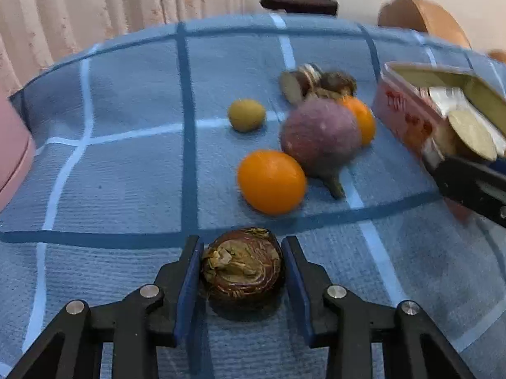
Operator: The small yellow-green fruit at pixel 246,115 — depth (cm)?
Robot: Around 18.7 centimeters.
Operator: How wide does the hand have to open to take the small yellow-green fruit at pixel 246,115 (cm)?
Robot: Somewhere near 3.0 centimeters.
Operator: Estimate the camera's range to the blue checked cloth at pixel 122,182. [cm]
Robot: Approximately 16.8 centimeters.
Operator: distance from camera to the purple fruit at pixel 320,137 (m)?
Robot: Looks like 0.133 meters.
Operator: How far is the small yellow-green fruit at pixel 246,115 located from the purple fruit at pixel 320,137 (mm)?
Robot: Around 71 millimeters.
